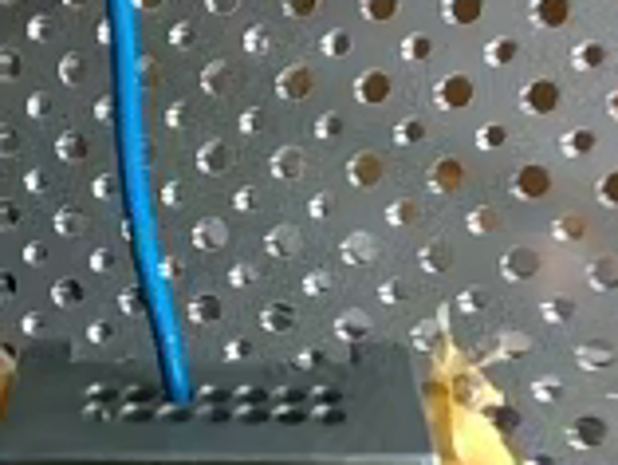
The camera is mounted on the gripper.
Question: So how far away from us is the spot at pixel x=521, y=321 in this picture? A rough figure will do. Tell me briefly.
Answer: Estimated at 0.30 m.

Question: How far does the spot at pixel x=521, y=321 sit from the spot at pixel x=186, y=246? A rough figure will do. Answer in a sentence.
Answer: I get 0.09 m.

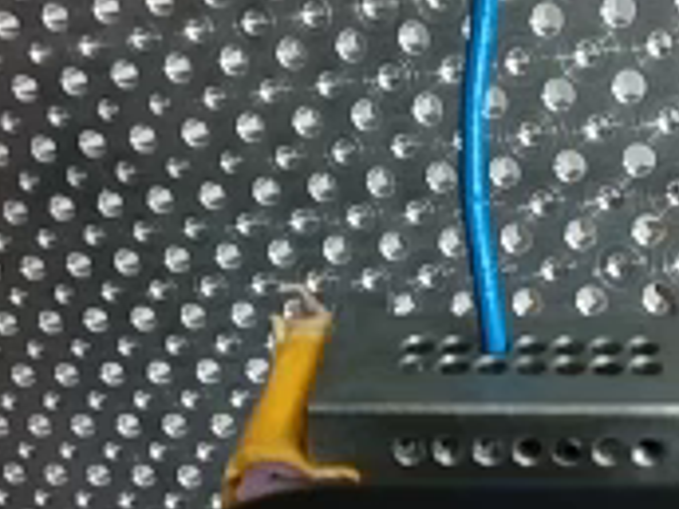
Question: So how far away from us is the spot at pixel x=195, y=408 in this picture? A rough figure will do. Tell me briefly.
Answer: Estimated at 0.42 m.

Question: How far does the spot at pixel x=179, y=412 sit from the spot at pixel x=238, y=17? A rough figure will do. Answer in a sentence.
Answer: I get 0.14 m.

